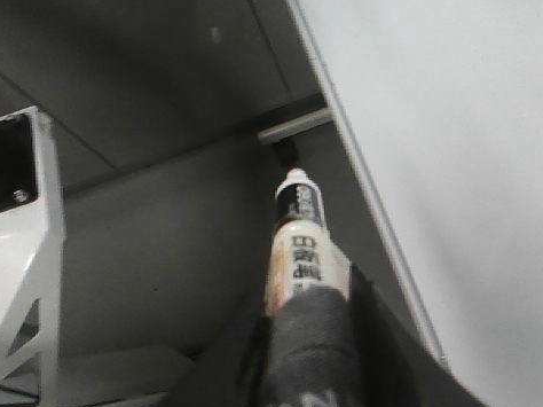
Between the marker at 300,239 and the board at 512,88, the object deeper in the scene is the board.
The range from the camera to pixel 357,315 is 9.8 cm.
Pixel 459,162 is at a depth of 35.4 cm.
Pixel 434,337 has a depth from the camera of 40.1 cm.
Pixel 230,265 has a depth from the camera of 118.7 cm.
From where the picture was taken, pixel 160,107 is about 110.7 cm away.
